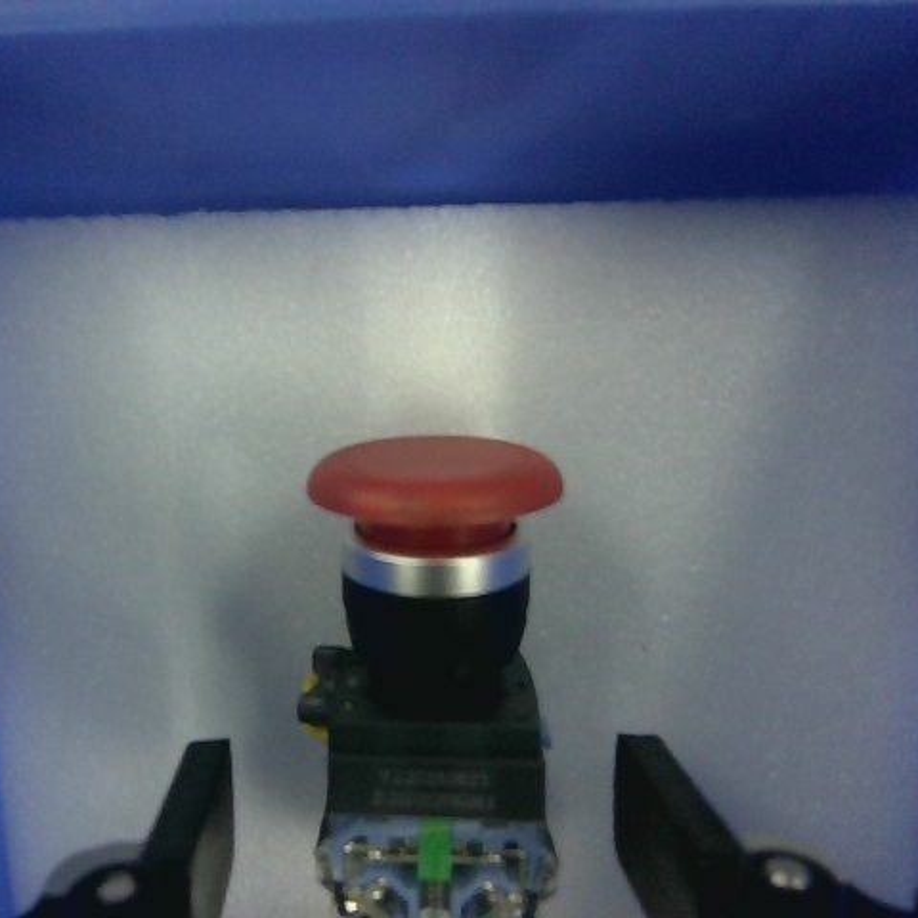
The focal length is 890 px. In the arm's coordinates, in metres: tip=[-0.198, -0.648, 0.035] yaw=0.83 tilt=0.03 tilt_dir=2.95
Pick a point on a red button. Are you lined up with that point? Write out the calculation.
Red button: at (421, 496)
Where the gripper would land: (421, 779)
Gap right in the picture ≈ 0.000 m
Gap up in the picture ≈ 0.054 m
Picture right, in the arm's axes = (cos(yaw), sin(yaw)) = (cos(0.83), sin(0.83)) = (0.675, 0.738)
Picture up, in the arm's axes = (-sin(yaw), cos(yaw)) = (-0.738, 0.675)
Move = gap right × picture right + gap up × picture up = 0.000 × (0.675, 0.738) + 0.054 × (-0.738, 0.675) = (-0.040, 0.036) m
Goal = tip + move = (-0.198, -0.648) + (-0.040, 0.036) = (-0.238, -0.612) m
Distance to move = √((-0.040)² + 0.036²) = 0.054 m
Lined up (within 0.02 m)? 0.054 ≥ 0.02, so no
